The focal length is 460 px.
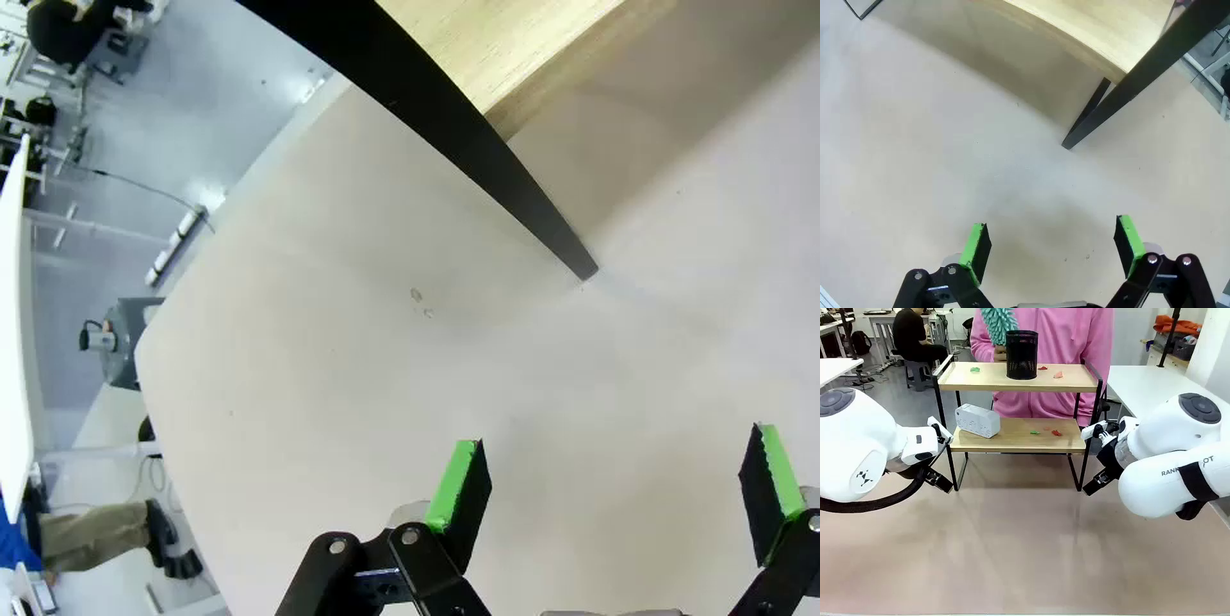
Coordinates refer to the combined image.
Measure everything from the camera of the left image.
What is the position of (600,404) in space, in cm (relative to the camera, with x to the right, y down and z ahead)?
(8.9, 3.6, 21.4)

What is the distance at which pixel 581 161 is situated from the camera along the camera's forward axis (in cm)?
22.7

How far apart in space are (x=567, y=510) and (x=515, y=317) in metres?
0.10

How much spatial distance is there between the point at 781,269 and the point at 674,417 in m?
0.10

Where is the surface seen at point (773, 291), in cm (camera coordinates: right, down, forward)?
(18.1, -2.1, 18.7)

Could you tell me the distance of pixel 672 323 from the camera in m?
0.20

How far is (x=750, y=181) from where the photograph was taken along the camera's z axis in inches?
7.67

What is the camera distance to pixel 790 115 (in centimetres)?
18.5

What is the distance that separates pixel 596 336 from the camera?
0.715 feet

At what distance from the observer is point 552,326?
0.742 ft

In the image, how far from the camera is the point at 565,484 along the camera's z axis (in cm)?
21.5

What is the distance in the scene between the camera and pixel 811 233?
0.18 m

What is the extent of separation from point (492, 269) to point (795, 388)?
17.5 centimetres

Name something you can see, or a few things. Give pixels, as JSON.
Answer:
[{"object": "shelf leg", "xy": [449, 129]}]

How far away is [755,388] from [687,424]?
0.04m
